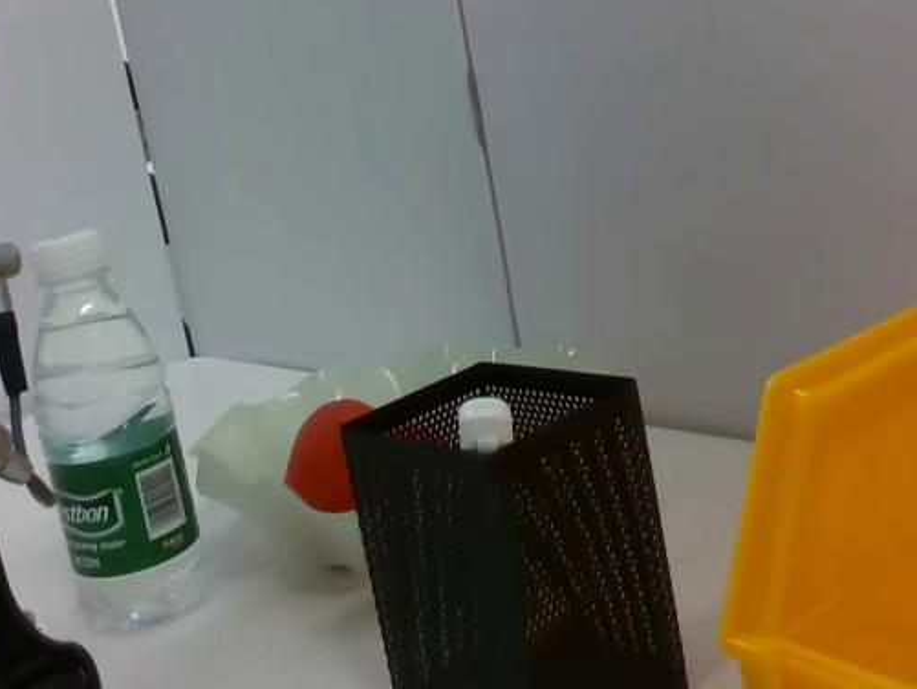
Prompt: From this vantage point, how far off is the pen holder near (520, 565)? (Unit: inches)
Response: 12.9 in from the camera.

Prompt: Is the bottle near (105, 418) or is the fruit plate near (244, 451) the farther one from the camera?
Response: The farther one is the fruit plate.

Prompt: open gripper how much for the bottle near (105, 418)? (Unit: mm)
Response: 58 mm

